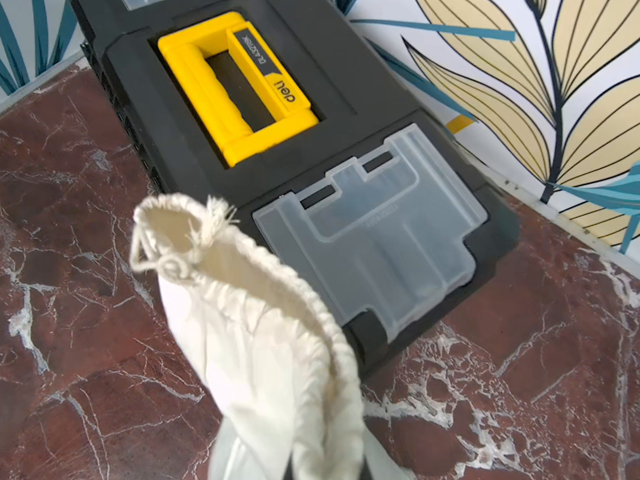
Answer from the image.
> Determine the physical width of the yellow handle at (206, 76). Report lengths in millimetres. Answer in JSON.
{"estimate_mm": 72}
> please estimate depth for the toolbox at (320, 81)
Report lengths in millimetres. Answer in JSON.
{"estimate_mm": 259}
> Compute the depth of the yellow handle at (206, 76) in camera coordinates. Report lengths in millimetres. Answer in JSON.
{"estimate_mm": 252}
